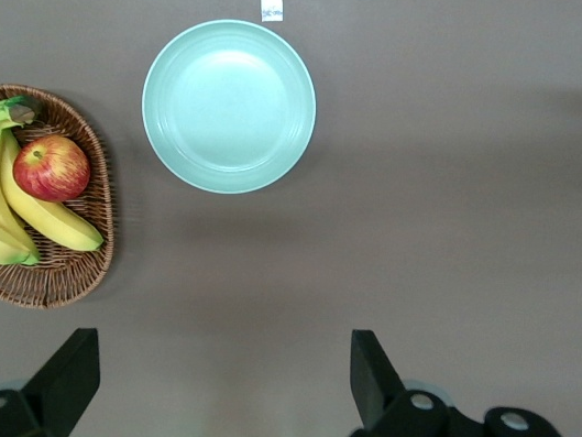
Query: What distance lies between the small tag and the tips of the gripper?
Result: ~41.2 cm
Query: In this wrist-cam shot, is the apple on the left or the right side of the fingers?
Result: Left
Query: What direction, left or right, puts the gripper in line with the banana at x=53, y=219?
Result: Left
Query: The banana at x=53, y=219: how far in front of the fingers, along the direction the hand points?
Result: ~32.7 cm
Query: how far ahead of the gripper tips is the apple along its axis
Result: ~29.1 cm
